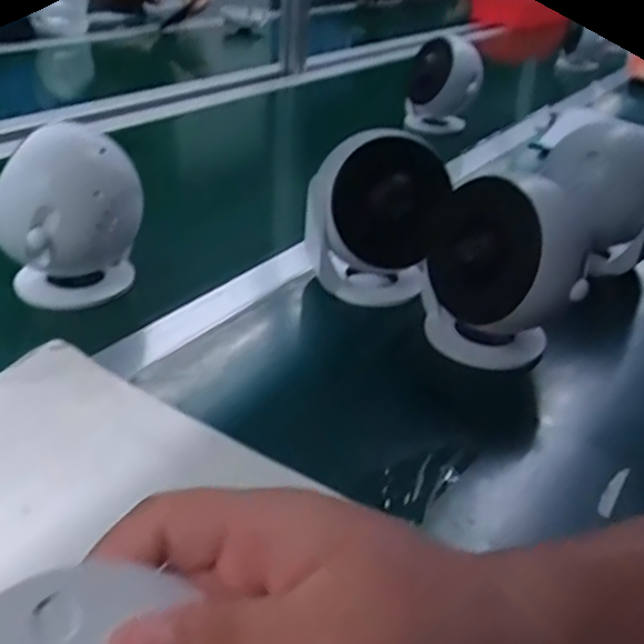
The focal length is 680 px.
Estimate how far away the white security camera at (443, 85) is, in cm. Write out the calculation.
Opposite edges: (443, 35), (443, 134)
True span ≈ 14.5 cm
Span in pixels = 134 − 35 = 99 px
Distance from the camera = focal length × true span ÷ span in pixels = 680 × 14.5 ÷ 99 = 99.6 cm
